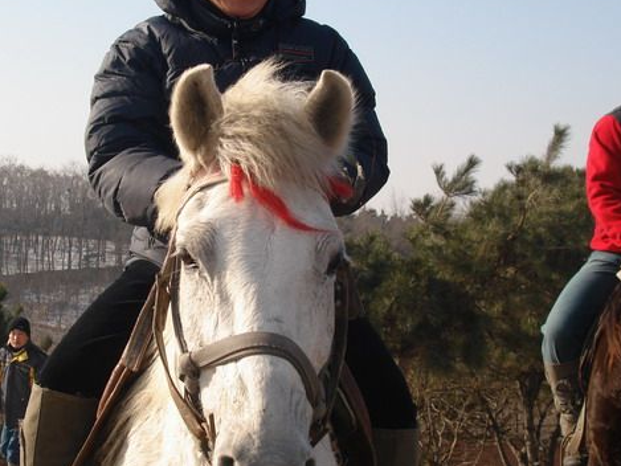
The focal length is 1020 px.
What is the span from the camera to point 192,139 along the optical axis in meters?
2.57

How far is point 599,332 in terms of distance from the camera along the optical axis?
6229 millimetres

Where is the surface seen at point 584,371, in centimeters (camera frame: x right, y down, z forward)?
(167, 85, 640)

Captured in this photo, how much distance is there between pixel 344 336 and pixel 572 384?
14.1 ft

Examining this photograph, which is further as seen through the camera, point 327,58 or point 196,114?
point 327,58

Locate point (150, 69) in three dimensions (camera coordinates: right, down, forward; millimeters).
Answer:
(-549, -561, 3487)

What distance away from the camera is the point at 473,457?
17102mm

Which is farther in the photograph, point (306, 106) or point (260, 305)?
point (306, 106)

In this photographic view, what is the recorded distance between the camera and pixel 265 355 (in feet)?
6.96

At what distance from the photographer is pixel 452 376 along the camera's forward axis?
539 inches

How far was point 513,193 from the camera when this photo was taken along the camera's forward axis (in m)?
14.6

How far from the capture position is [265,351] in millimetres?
2125

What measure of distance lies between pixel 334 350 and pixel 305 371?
13.5 inches

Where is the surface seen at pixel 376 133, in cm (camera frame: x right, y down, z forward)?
(22, -33, 343)

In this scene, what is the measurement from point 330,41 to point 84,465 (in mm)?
1760

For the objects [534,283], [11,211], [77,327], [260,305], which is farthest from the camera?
[11,211]

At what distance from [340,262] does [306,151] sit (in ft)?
0.94

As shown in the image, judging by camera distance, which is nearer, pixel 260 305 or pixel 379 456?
pixel 260 305

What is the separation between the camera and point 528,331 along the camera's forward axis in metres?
13.7

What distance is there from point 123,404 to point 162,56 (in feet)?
4.01

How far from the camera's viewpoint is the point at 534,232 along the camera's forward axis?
13930 mm

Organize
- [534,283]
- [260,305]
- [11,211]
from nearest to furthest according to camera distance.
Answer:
[260,305]
[534,283]
[11,211]

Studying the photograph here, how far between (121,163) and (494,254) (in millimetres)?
11386
